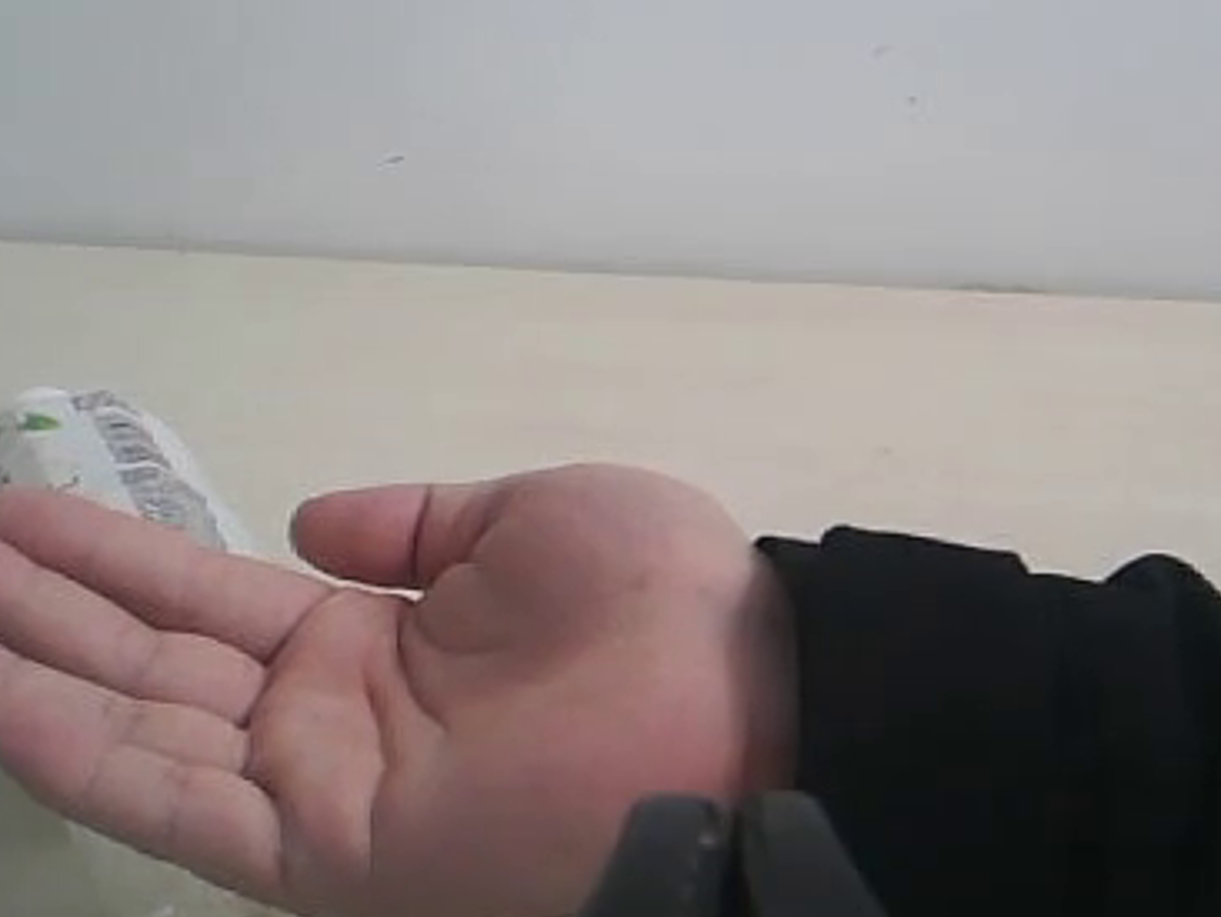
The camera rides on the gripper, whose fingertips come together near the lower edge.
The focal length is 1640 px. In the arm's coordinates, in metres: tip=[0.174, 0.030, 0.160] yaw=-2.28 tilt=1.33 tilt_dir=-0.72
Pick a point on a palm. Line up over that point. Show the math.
Palm: at (428, 691)
Spot straight below the gripper: below the image
Gap right in the image: about -0.042 m
Gap up in the image: about 0.122 m
Image right, in the arm's axes = (cos(yaw), sin(yaw)) = (cos(-2.28), sin(-2.28)) = (-0.651, -0.759)
Image up, in the arm's axes = (-sin(yaw), cos(yaw)) = (0.759, -0.651)
Move = gap right * image right + gap up * image up = -0.042 * (-0.651, -0.759) + 0.122 * (0.759, -0.651) = (0.120, -0.048) m
Goal = tip + move = (0.174, 0.030) + (0.120, -0.048) = (0.294, -0.018) m
Distance to move = sqrt(0.120^2 + (-0.048)^2) = 0.129 m
Already lined up (within 0.02 m)? 0.129 >= 0.02, so no
